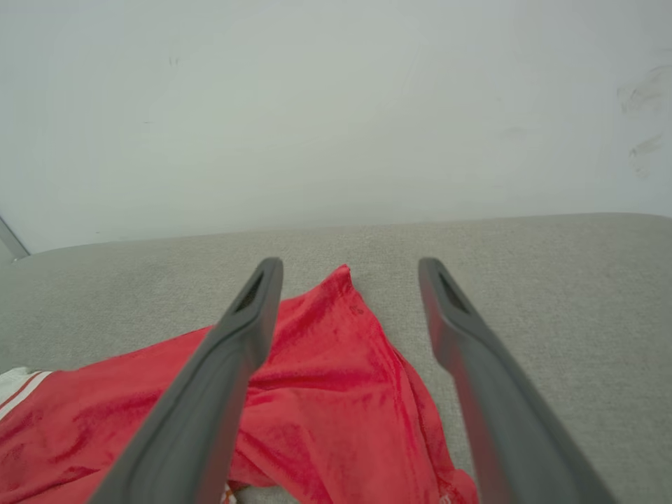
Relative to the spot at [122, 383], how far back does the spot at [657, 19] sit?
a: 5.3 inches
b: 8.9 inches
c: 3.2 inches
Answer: a: 5.3 inches
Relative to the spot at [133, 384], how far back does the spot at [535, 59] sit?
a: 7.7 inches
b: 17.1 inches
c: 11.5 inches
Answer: a: 7.7 inches
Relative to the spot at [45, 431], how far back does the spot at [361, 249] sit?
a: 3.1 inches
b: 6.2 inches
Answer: b: 6.2 inches
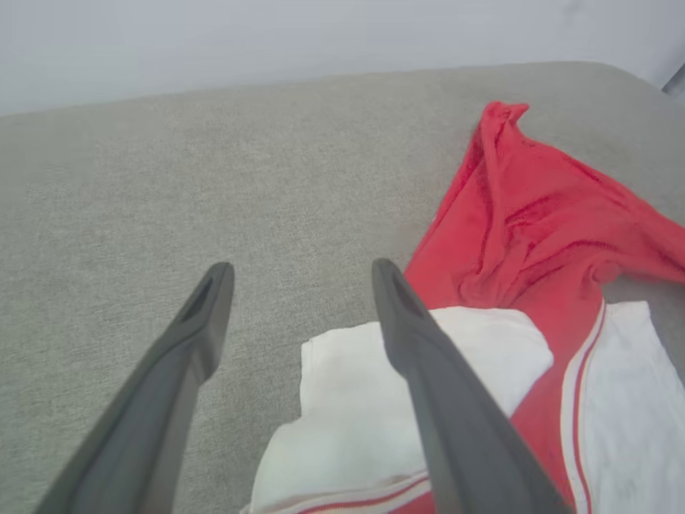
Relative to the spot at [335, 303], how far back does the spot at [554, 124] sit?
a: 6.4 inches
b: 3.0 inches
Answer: a: 6.4 inches
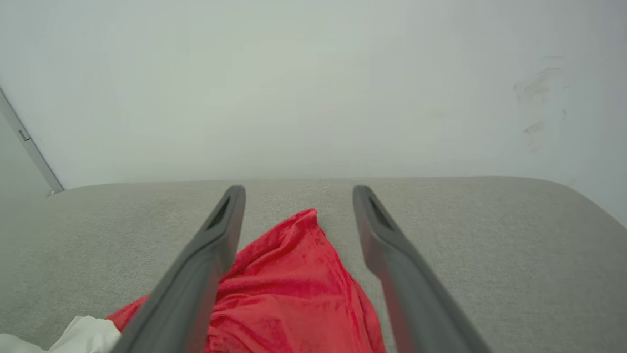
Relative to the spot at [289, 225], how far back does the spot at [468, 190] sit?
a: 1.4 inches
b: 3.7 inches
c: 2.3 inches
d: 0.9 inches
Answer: b: 3.7 inches
